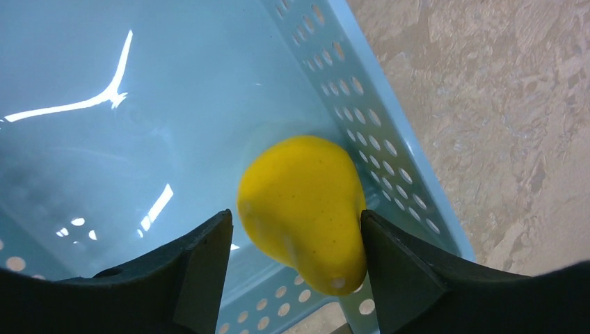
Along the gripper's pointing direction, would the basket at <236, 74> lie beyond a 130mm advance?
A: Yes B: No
B: No

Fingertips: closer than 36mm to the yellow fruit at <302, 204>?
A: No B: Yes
B: Yes

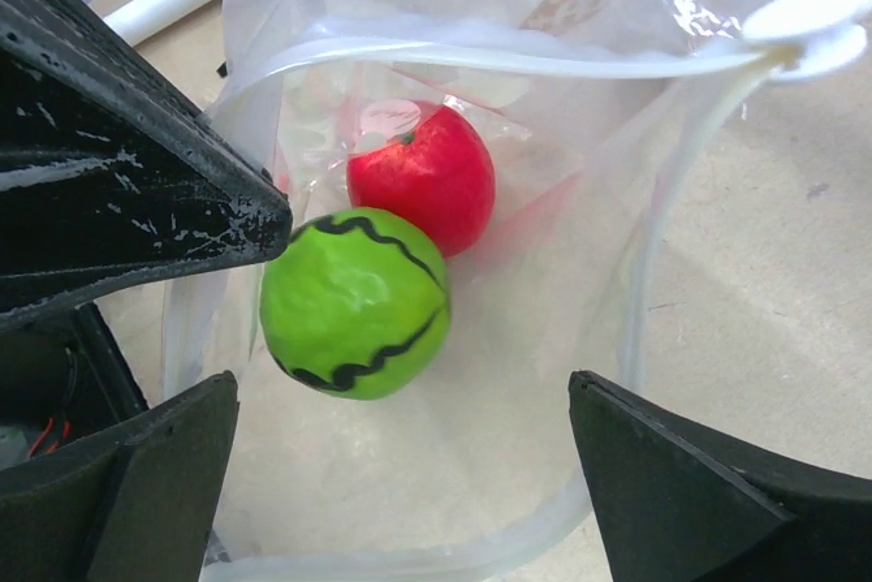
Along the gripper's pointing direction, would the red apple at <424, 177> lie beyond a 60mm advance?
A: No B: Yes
B: Yes

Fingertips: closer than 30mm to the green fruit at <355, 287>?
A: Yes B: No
B: No

